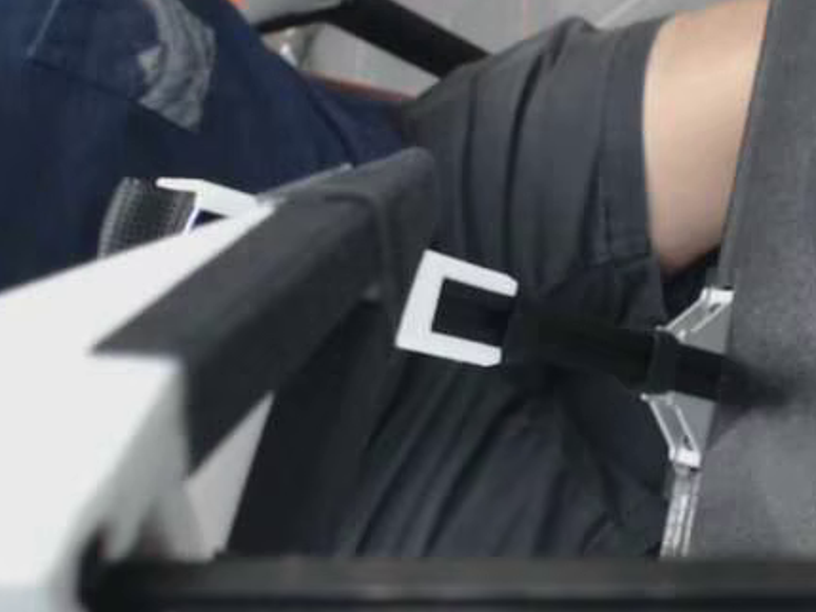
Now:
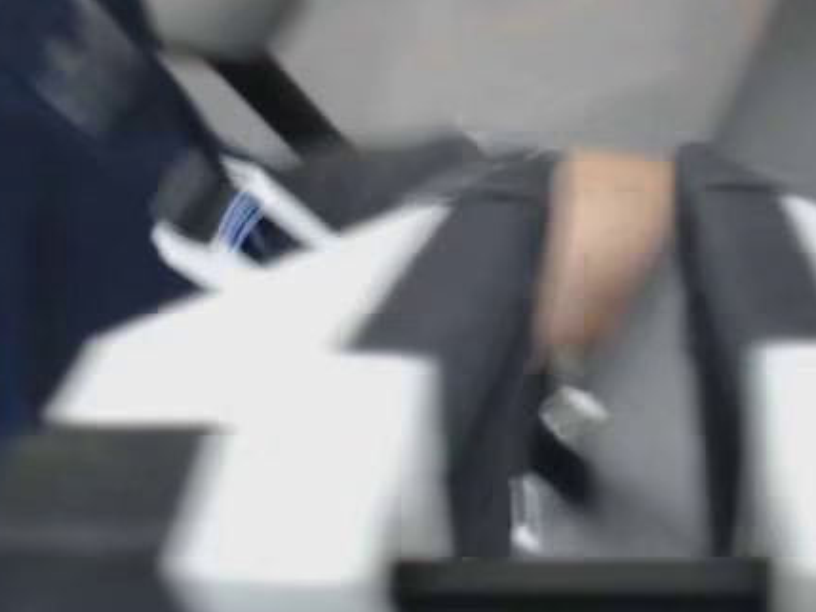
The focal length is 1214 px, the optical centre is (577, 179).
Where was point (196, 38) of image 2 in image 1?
[302, 7]
